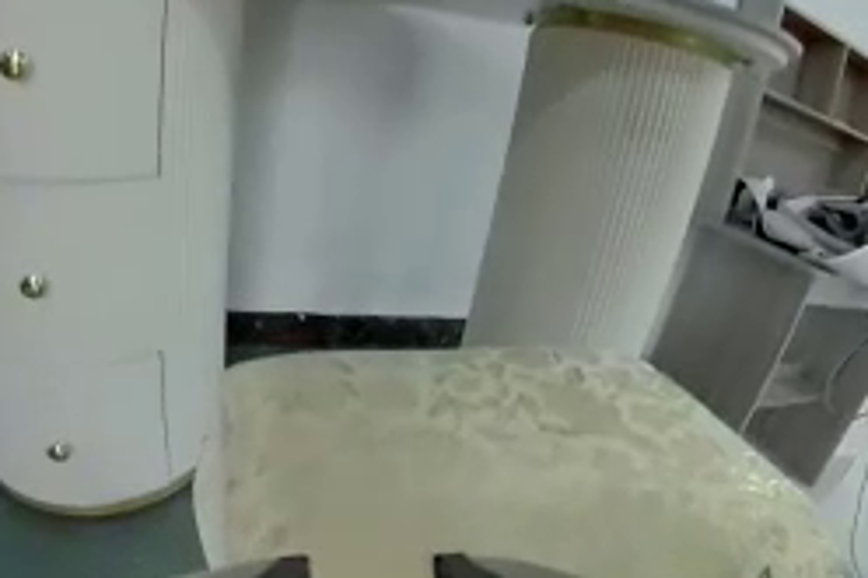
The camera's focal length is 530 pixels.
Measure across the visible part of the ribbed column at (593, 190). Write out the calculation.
Physical span ~ 25.7 cm
Edge pixels: (504, 171), (692, 213)
Span in pixels = sqrt((692 - 504)**2 + (213 - 171)**2) = 193 px
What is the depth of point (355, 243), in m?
1.073
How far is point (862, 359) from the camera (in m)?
1.046
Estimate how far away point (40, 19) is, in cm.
38.0
